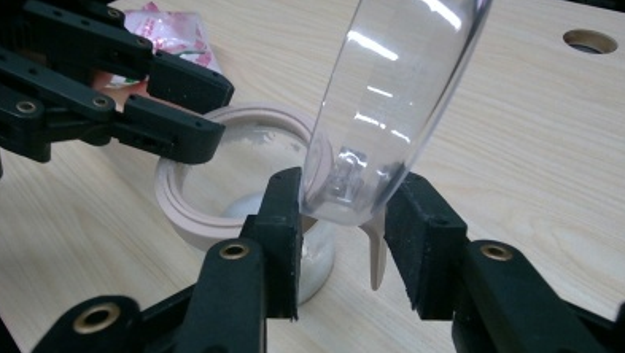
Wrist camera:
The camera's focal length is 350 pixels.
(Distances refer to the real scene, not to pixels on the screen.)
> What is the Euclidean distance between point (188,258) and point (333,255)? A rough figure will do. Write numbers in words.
ten centimetres
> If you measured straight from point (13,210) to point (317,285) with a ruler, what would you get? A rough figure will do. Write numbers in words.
twenty-four centimetres
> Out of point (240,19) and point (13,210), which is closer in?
point (13,210)
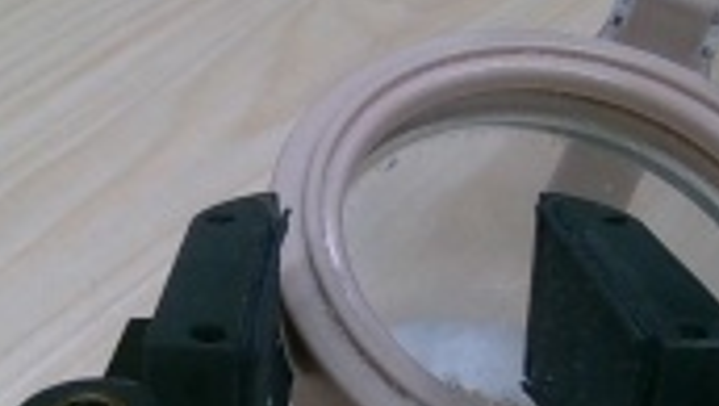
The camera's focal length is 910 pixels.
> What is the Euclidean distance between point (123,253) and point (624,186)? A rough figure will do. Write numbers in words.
thirteen centimetres
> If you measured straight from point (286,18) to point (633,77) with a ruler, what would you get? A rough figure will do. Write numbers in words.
eighteen centimetres
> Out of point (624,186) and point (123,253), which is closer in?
point (624,186)
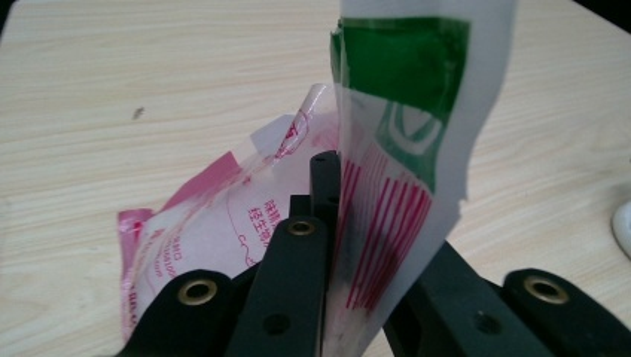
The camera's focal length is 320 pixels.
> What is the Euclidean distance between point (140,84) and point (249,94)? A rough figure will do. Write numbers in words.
ten centimetres
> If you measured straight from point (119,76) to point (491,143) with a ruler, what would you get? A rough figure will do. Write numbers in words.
thirty-four centimetres
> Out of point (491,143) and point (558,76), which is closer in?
point (491,143)
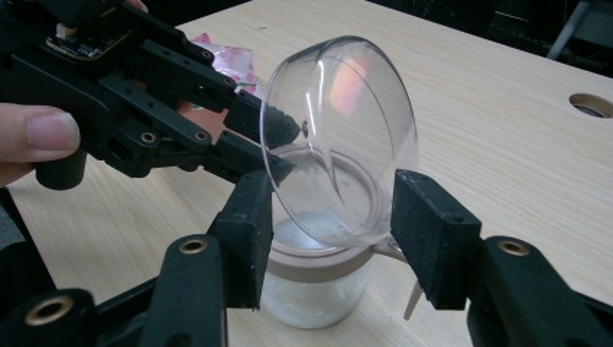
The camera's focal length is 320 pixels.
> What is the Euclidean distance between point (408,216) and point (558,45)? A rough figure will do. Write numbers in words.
one hundred seventy-three centimetres
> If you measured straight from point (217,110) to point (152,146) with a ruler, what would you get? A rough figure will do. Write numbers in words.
seven centimetres
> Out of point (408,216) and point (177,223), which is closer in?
point (408,216)
